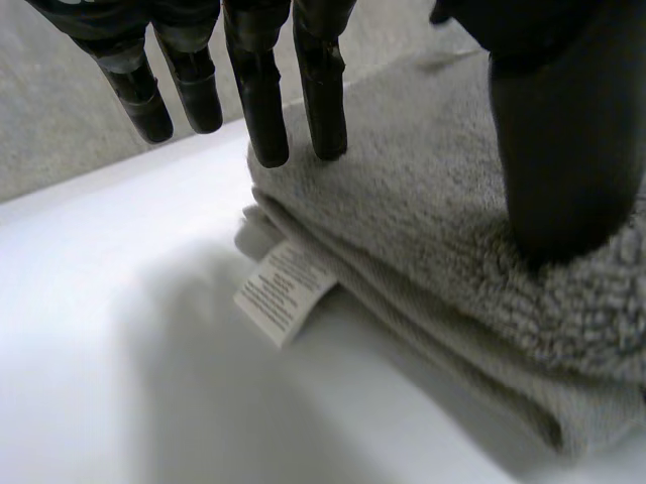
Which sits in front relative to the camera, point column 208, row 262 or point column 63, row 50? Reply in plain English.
Going with point column 208, row 262.
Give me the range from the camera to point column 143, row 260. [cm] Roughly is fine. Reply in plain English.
Looks like 23 cm.
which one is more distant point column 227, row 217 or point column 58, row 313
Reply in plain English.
Point column 227, row 217, I'd say.
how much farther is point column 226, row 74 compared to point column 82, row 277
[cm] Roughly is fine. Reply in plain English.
Estimated 41 cm.
